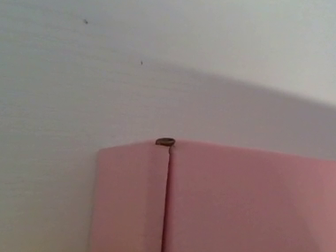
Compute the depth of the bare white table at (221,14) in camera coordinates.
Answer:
0.137m.
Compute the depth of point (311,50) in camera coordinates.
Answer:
0.163m.
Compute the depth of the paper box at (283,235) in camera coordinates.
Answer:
0.084m.
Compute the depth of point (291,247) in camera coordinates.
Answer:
0.084m.
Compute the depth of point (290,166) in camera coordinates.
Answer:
0.090m.
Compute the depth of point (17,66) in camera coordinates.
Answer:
0.102m.
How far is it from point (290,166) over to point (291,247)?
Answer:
0.021m.
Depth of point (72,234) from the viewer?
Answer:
0.105m.
